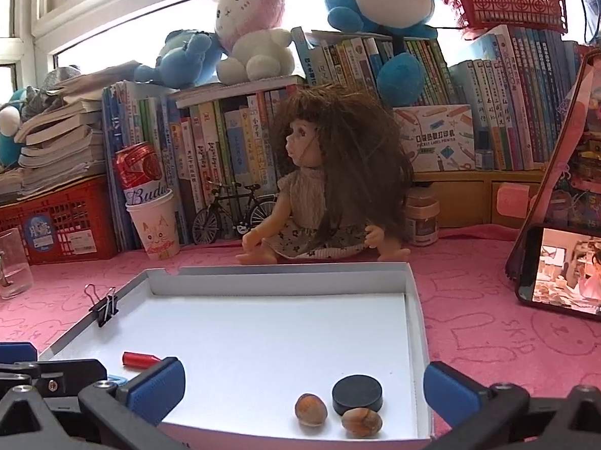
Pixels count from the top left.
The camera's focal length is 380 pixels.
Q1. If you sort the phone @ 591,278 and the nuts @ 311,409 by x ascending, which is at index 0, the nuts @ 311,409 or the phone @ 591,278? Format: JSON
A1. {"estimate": "the nuts"}

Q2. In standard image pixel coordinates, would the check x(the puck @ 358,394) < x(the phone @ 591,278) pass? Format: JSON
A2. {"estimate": "yes"}

